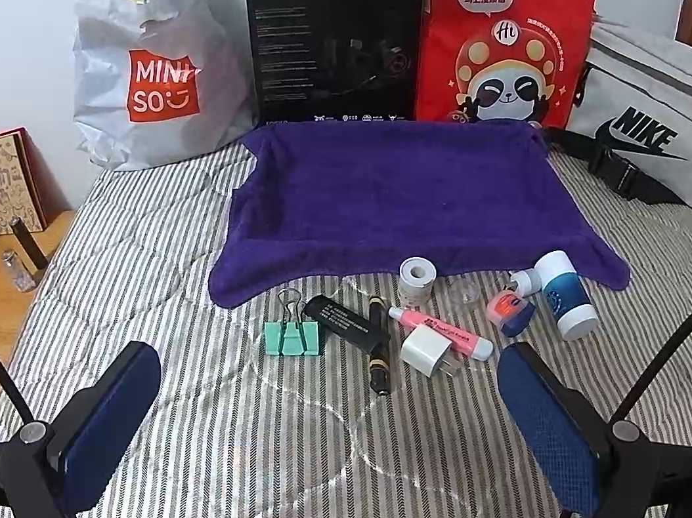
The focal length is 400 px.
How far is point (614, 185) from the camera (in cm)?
43.5
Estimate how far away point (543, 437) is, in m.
0.08
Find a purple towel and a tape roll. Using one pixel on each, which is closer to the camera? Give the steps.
Purple towel: pixel (335, 196), depth ≈ 43.1 cm
Tape roll: pixel (415, 273), depth ≈ 32.8 cm
Comparison: 32.8 < 43.1
Closer to the camera: tape roll
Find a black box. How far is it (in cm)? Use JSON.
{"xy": [335, 30], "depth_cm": 44.2}
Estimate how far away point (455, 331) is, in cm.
29.8
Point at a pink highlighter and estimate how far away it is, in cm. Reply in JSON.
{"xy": [469, 343], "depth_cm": 28.9}
